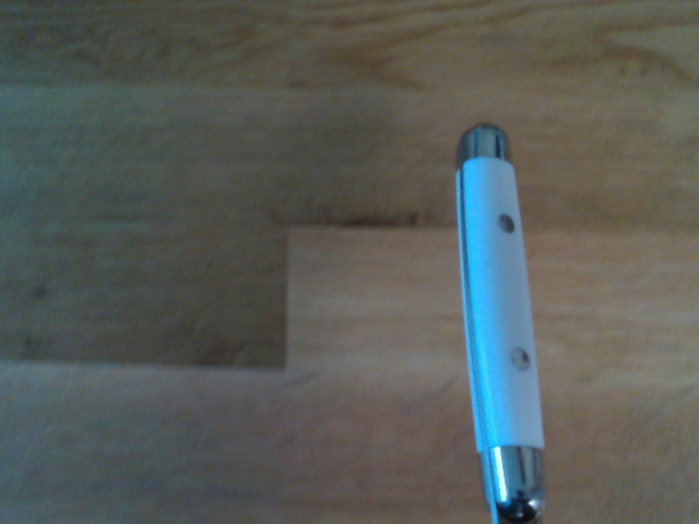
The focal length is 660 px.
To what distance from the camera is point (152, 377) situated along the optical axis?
213 mm

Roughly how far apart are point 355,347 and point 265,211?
0.053 metres

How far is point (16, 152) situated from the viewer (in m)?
0.225

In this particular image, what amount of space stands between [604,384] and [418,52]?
0.401ft

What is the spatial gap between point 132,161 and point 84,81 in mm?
33

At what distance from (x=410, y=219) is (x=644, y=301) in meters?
0.077

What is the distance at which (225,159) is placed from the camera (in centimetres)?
22.1

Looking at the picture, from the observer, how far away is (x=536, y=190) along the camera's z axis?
8.44 inches

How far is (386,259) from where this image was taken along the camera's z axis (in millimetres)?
214

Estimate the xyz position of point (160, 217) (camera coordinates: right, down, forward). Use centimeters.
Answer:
(-6.3, -1.3, 21.9)

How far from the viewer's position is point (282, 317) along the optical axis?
0.213 m

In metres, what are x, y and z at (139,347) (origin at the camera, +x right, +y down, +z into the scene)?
(-0.068, 0.030, 0.214)

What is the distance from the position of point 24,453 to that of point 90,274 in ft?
0.196

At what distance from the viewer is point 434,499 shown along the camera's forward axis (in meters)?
0.204

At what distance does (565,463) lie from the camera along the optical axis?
0.204m

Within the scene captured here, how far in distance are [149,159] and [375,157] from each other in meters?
0.075

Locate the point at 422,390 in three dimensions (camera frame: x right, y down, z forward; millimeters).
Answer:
(22, 42, 208)

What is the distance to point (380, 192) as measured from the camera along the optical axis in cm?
21.7
